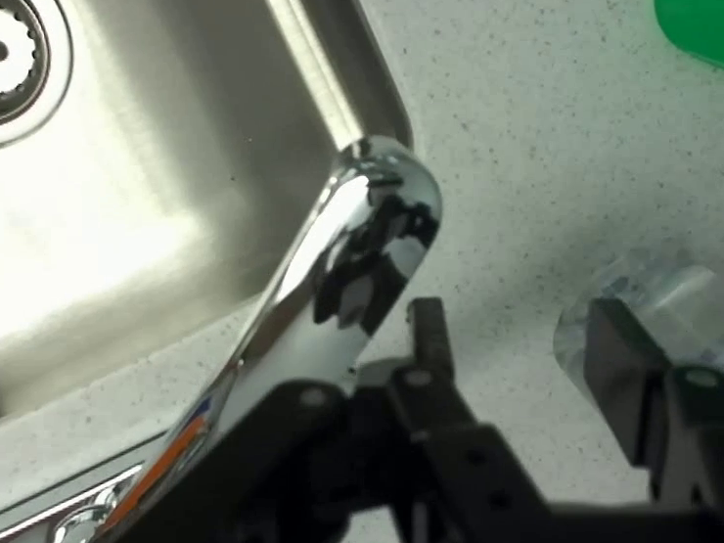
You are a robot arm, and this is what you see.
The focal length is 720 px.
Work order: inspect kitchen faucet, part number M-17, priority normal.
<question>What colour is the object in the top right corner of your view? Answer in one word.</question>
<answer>Green</answer>
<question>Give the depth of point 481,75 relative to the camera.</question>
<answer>Around 11.4 inches</answer>
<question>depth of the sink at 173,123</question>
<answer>Around 17.0 inches</answer>
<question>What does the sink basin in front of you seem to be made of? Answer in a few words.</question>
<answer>Stainless steel</answer>
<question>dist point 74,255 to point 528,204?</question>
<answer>Around 11.3 inches</answer>
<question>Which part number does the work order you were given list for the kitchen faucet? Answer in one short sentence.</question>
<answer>The part number listed is M-17.</answer>
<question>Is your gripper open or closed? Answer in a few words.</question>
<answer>It is open.</answer>
